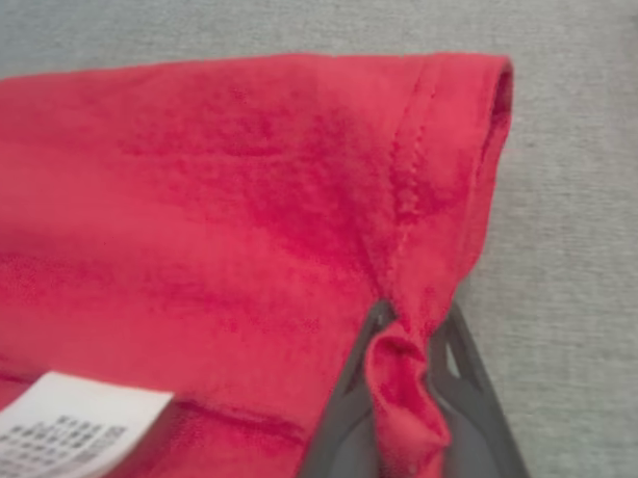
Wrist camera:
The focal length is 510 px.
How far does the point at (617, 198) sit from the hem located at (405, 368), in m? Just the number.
0.092
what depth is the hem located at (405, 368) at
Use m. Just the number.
0.081
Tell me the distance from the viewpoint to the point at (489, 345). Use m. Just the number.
0.112
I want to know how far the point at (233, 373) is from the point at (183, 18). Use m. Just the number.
0.150
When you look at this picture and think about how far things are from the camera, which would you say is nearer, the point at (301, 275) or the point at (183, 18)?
point at (301, 275)
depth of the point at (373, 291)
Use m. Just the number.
0.112
